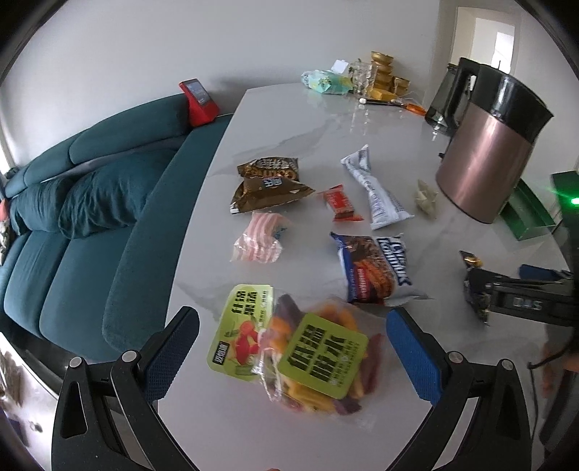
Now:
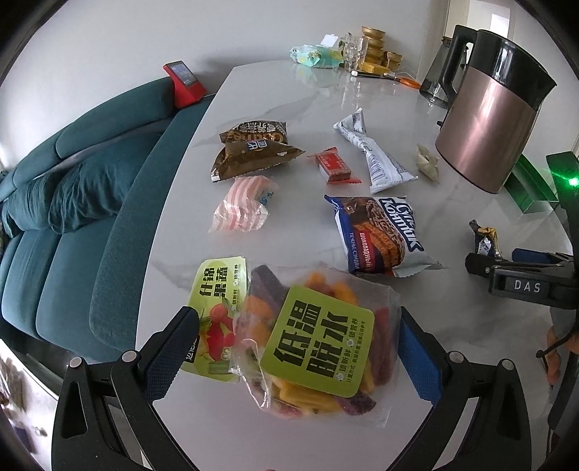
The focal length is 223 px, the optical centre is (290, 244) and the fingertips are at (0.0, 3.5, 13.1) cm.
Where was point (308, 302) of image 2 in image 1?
[317, 326]
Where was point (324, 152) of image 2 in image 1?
[332, 190]
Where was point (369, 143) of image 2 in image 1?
[372, 182]
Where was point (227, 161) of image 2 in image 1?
[246, 196]
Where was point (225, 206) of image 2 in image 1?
[244, 239]
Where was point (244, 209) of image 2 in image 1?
[262, 243]
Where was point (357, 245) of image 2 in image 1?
[356, 279]
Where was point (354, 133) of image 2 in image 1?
[360, 170]
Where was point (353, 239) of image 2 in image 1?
[352, 274]
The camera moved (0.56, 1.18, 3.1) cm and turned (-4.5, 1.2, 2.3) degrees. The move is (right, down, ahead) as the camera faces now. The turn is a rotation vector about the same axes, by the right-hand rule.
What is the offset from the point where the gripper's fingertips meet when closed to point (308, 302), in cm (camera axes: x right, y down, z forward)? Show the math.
Match in image 1: (317, 326)
Lens distortion: small
Without the rotation = (317, 326) rotated by (4.5, -1.2, -2.3) degrees = (314, 305)
Disparity in x = 314 - 308 = 6 px, too small to triangulate
Estimated depth: about 8.8 cm
Right of the camera = (x - centre x) * depth / focal length = (308 - 290) * 8.8 / 223 = 0.7 cm
Down from the camera = (y - centre y) * depth / focal length = (302 - 244) * 8.8 / 223 = 2.3 cm
From the fingertips = (right, down, depth) - fingertips = (0.7, 2.3, 8.8) - (0.0, 3.5, 13.1) = (0.7, -1.2, -4.3) cm
Between the fingers? no
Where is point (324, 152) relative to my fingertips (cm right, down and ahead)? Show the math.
Match in image 1: (332, 190)
Lens distortion: too large to triangulate
Estimated depth: about 22.1 cm
Right of the camera: about 3.7 cm
Down from the camera: about -9.7 cm
From the fingertips = (right, down, depth) - fingertips = (3.7, -9.7, 22.1) - (0.0, 3.5, 13.1) = (3.7, -13.2, 9.0) cm
Between the fingers? no
